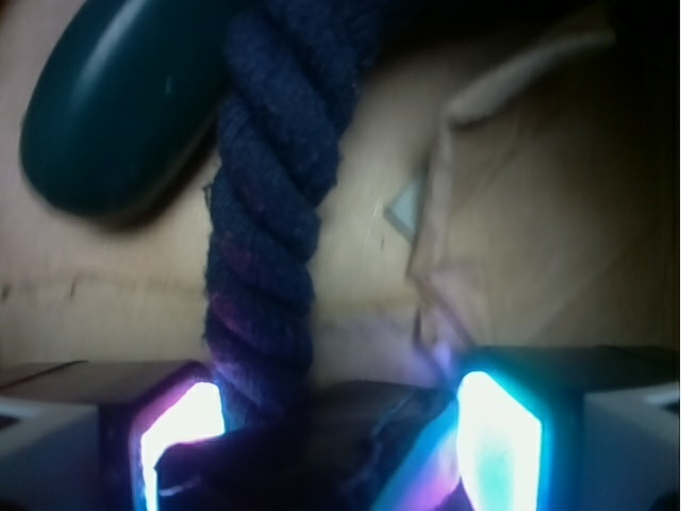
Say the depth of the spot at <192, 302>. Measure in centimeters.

6.5

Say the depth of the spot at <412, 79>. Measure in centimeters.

6.8

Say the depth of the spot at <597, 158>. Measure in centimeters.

6.6

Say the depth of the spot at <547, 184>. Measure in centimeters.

6.6

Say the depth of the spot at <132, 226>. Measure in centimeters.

6.5

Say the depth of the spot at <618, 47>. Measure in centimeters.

6.5

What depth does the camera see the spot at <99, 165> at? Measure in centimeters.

4.9

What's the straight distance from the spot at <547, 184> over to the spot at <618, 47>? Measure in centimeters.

3.6

